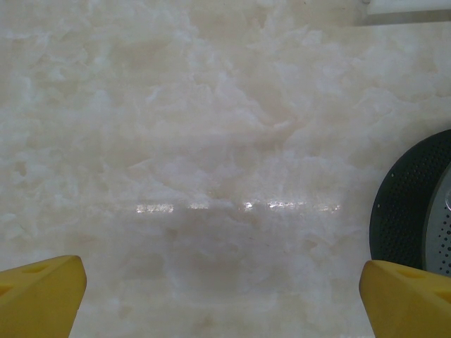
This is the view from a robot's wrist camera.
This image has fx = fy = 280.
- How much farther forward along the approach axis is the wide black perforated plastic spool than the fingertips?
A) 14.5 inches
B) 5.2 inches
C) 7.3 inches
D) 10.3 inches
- B
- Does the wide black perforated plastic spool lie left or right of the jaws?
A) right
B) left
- A
